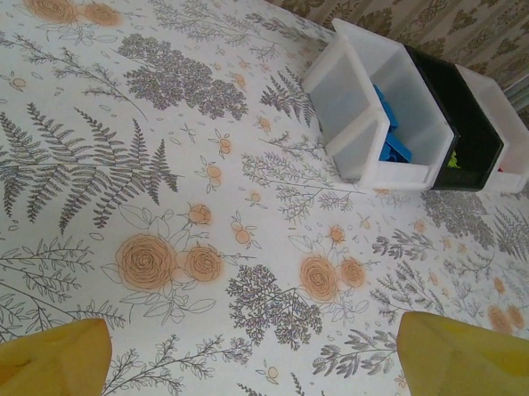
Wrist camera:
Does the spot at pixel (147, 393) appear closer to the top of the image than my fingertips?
no
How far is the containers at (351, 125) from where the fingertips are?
30.2 cm
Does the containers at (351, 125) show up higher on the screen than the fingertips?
yes
